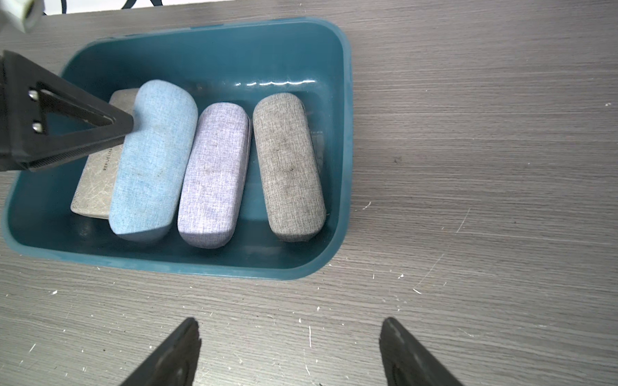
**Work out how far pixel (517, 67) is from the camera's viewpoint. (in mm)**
Depth: 277 mm.

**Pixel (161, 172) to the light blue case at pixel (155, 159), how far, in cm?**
Approximately 1.3 cm.

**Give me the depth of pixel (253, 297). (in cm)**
Somewhere near 23.9 cm.

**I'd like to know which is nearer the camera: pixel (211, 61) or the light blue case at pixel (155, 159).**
The light blue case at pixel (155, 159) is closer to the camera.

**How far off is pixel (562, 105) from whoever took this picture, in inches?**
10.1 in.

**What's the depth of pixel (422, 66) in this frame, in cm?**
It's 29.5 cm away.

